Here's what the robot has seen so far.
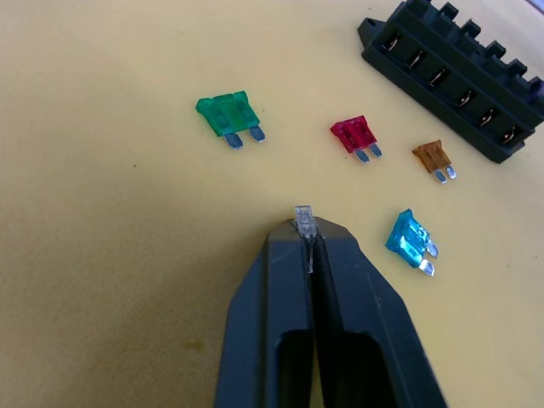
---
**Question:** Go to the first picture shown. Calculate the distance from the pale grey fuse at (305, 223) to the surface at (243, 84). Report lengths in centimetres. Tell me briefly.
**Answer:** Just about 6.4 centimeters.

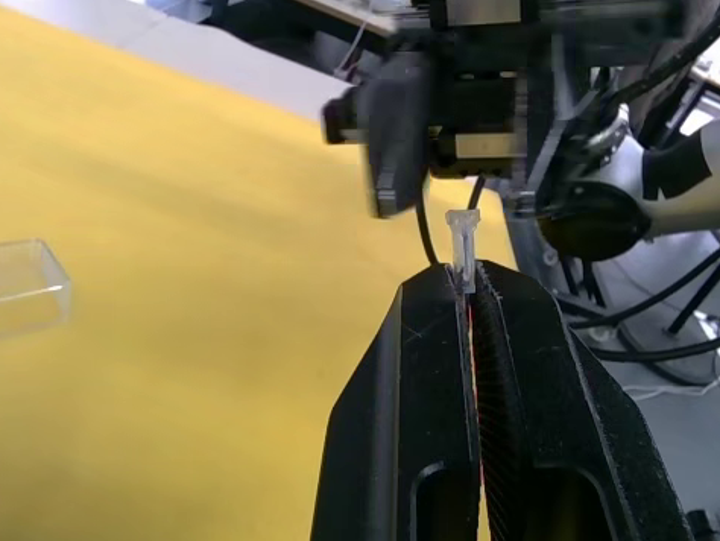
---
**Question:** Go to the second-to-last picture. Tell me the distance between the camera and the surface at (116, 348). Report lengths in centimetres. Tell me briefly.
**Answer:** Roughly 7.4 centimeters from the viewpoint.

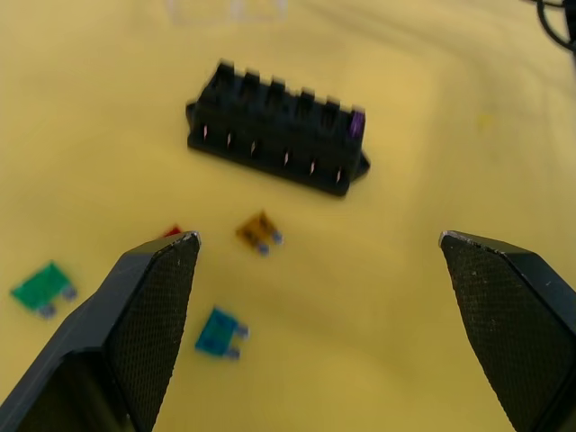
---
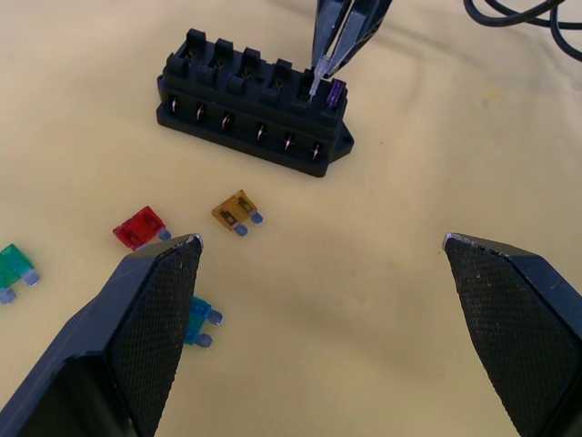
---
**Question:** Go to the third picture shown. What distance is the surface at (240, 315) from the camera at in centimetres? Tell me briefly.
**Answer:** 14.3 centimeters or so.

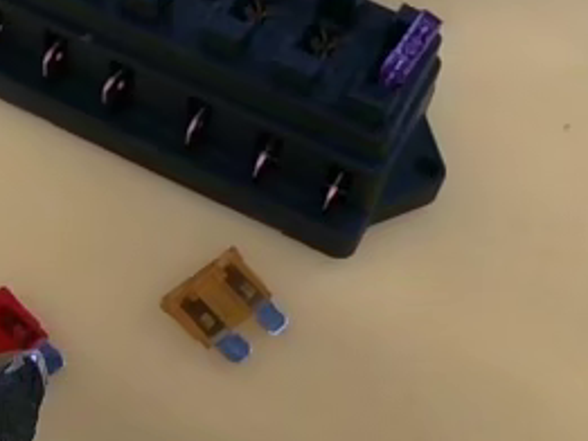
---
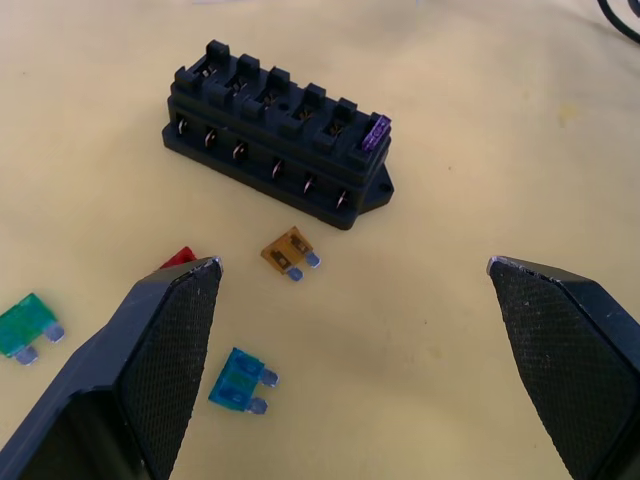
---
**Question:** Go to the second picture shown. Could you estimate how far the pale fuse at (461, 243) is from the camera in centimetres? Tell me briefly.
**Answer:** 9.7 centimeters.

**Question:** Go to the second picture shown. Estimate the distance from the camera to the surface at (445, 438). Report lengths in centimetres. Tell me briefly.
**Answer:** Roughly 6.1 centimeters from the viewpoint.

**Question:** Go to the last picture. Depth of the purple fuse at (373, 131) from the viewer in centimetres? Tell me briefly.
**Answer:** Around 16.4 centimeters.

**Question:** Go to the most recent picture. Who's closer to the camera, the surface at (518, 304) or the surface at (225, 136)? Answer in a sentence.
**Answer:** The surface at (518, 304) is closer.

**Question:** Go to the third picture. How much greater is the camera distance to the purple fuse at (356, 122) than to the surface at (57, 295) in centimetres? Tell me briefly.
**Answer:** About 5.1 centimeters further away.

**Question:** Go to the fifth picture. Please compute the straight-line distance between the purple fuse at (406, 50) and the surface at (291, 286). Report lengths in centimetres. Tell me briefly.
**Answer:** Approximately 5.1 centimeters.

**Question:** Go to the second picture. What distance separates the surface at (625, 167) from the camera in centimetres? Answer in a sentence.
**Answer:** The depth is 33.5 centimeters.

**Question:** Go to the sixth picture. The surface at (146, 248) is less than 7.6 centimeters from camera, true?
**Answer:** no

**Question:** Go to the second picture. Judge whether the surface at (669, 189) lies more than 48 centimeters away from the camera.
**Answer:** no

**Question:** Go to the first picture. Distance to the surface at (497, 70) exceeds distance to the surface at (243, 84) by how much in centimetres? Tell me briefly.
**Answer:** Roughly 4.0 centimeters farther from the camera.

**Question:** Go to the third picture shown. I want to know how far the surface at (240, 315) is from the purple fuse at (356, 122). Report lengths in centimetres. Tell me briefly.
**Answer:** roughly 11.6 centimeters

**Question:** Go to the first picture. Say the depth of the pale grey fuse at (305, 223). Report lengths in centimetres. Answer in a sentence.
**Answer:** It's 9.6 centimeters away.

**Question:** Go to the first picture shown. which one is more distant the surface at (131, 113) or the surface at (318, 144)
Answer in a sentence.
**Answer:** The surface at (318, 144) is deeper.

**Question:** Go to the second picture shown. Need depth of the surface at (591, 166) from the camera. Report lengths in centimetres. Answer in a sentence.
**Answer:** It's about 31.7 centimeters away.

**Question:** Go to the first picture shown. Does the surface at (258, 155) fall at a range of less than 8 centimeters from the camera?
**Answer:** no

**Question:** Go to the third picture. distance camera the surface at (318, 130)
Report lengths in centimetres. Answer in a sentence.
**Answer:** The depth is 18.5 centimeters.

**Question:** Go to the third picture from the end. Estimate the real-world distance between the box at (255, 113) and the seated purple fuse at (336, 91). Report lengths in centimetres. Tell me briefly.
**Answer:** Looks like 4.1 centimeters.

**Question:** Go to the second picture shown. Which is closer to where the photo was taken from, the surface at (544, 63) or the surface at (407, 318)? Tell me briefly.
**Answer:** The surface at (407, 318).

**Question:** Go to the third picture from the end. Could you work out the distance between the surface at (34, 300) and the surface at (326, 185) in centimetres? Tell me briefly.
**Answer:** Estimated: 13.6 centimeters.

